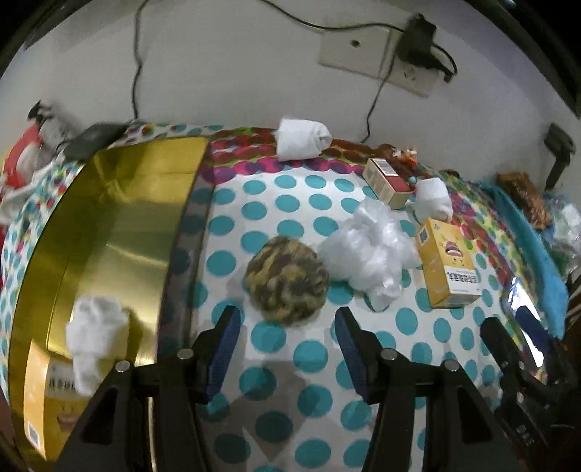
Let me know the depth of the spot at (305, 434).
approximately 0.109 m
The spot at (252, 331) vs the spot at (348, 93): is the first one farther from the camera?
no
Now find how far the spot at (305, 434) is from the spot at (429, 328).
approximately 0.134 m
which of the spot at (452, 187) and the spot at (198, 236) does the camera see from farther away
the spot at (452, 187)
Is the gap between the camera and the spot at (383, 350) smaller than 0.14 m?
yes
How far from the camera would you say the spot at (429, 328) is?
approximately 0.158 m
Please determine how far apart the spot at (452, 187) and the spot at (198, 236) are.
approximately 0.387 m
